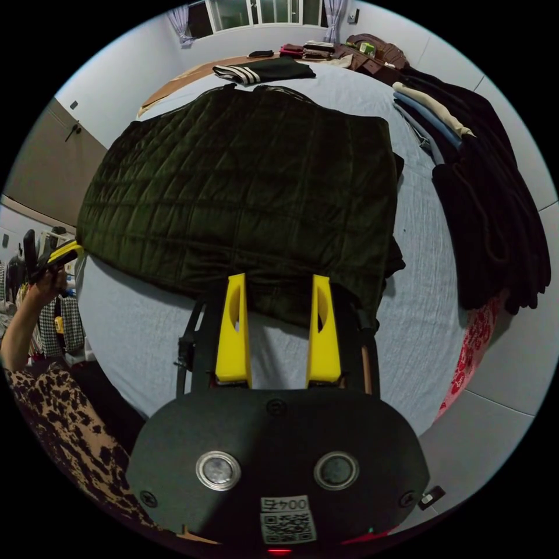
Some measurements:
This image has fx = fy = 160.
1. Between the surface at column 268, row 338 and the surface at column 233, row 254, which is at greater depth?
The surface at column 268, row 338
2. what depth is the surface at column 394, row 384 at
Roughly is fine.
177 mm
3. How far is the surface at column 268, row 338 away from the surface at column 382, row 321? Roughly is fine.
148 mm
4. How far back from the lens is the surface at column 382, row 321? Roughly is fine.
186 mm
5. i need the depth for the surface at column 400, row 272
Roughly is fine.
190 mm
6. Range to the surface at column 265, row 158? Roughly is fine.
164 mm
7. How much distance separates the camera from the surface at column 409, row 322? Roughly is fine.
184 mm
